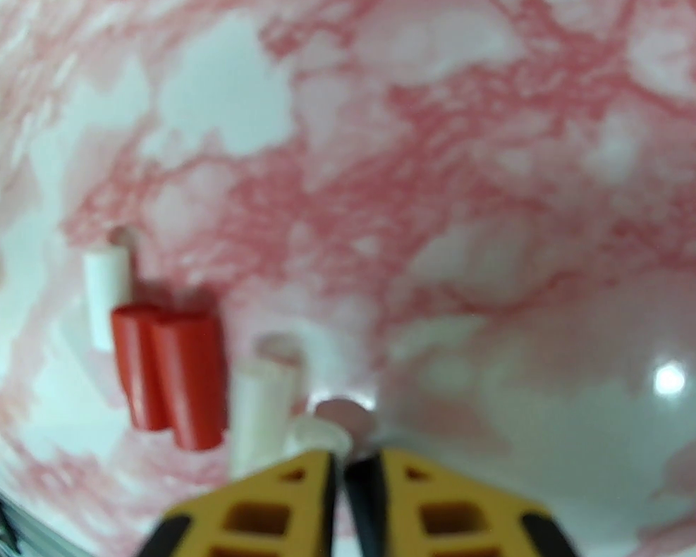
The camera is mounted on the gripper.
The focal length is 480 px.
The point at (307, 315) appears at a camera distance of 11.3 cm.
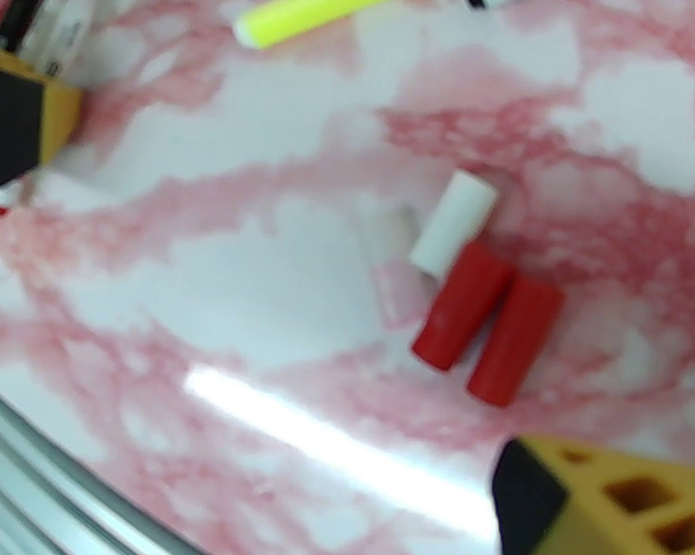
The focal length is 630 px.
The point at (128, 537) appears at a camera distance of 24.1 cm.
